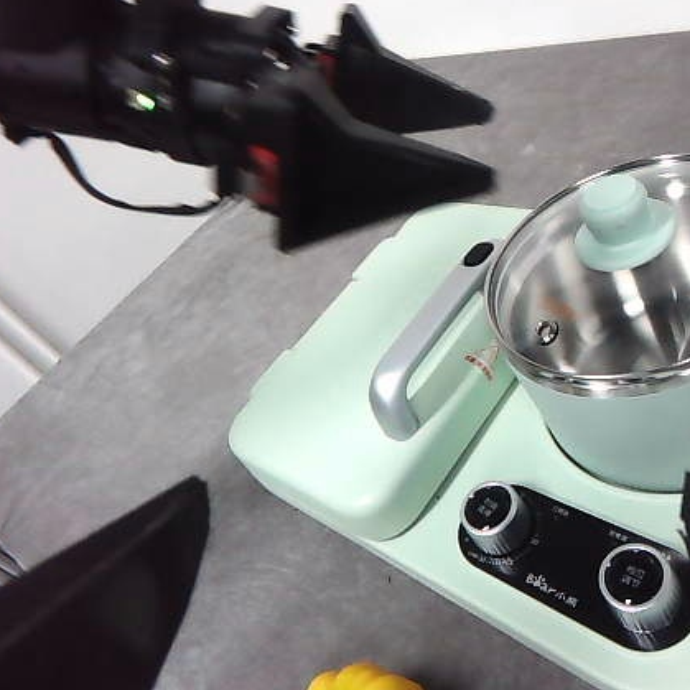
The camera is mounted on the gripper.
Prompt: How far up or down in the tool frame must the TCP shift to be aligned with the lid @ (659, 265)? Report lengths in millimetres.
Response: 29 millimetres down.

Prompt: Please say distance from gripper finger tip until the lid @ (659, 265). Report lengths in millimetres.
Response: 248 millimetres.

